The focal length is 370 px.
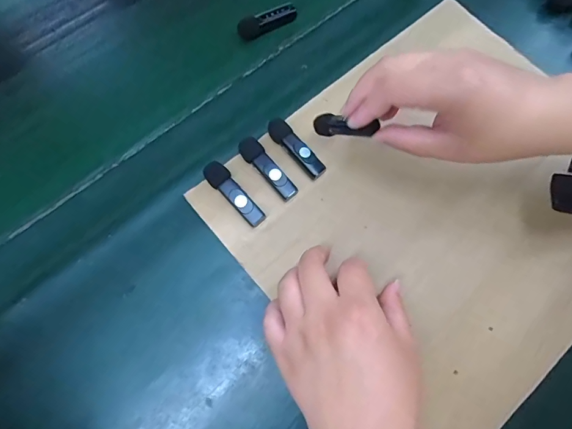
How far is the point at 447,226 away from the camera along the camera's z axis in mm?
319

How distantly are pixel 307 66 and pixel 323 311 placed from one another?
0.25 metres

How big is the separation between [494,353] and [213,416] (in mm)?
221

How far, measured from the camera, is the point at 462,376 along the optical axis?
0.29 m

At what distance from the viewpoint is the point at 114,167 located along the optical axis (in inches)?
13.44

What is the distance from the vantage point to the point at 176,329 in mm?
293

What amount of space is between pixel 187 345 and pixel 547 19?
1.600 feet

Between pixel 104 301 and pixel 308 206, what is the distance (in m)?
0.18

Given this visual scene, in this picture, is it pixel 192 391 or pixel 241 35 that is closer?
pixel 192 391

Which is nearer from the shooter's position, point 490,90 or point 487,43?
point 490,90

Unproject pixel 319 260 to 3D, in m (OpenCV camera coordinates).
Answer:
(0.025, 0.033, 0.269)

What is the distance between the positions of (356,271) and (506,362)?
0.15 meters

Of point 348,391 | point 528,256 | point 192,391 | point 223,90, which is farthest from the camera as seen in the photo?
point 223,90

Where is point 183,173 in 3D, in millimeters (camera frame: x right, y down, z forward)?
(-91, -36, 330)

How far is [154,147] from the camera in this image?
0.35m

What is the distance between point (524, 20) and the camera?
40.6cm

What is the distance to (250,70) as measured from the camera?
0.38m

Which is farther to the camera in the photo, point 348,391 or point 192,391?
point 192,391

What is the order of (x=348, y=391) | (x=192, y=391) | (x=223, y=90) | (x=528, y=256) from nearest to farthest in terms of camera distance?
(x=348, y=391)
(x=192, y=391)
(x=528, y=256)
(x=223, y=90)

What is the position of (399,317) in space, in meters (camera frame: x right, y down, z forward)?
(0.079, 0.071, 0.257)

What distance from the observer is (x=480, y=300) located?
0.30 metres

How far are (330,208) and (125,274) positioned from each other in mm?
180

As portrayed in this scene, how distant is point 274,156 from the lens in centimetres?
33.3
